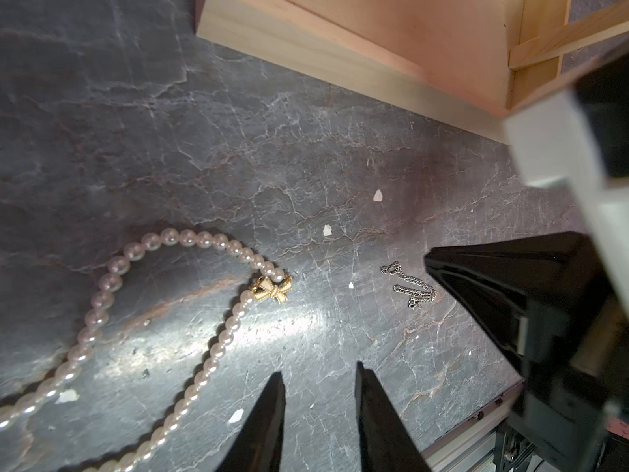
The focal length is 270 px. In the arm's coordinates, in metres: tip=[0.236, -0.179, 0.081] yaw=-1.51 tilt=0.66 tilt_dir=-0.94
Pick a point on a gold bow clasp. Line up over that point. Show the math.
Gold bow clasp: pixel (266, 290)
Where the gripper would land: (256, 312)
Gap right in the picture: about 0.004 m
Gap up in the picture: about 0.014 m
Picture right, in the arm's axes = (cos(yaw), sin(yaw)) = (cos(-1.51), sin(-1.51)) = (0.061, -0.998)
Picture up, in the arm's axes = (-sin(yaw), cos(yaw)) = (0.998, 0.061)
Move = gap right * picture right + gap up * picture up = 0.004 * (0.061, -0.998) + 0.014 * (0.998, 0.061) = (0.014, -0.003) m
New position = tip + move = (0.236, -0.179) + (0.014, -0.003) = (0.250, -0.182) m
Length of the move = sqrt(0.014^2 + (-0.003)^2) = 0.014 m
Lined up before moving (within 0.02 m)? 0.014 < 0.02, so yes
